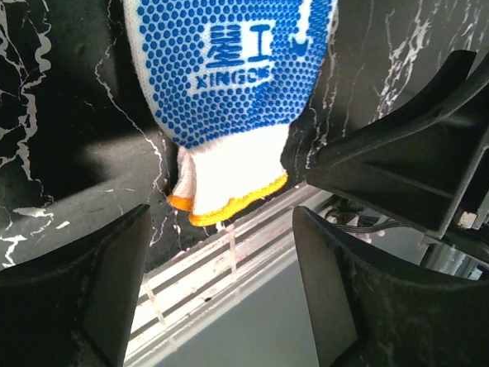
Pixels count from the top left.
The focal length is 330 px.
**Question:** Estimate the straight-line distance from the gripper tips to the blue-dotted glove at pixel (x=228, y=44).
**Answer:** The blue-dotted glove at pixel (x=228, y=44) is 8.0 cm away.

